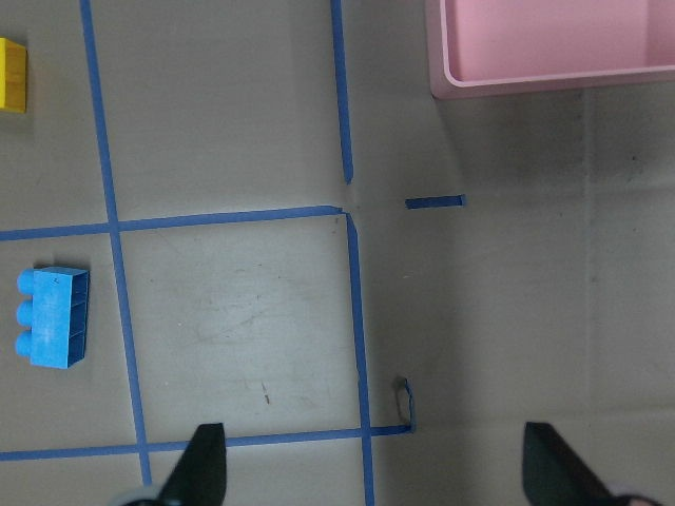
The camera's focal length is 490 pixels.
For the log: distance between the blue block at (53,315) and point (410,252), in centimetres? 35.7 cm
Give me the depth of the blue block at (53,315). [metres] 0.475 m
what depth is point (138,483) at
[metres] 0.531 m
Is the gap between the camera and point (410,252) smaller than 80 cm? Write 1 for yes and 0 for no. 1
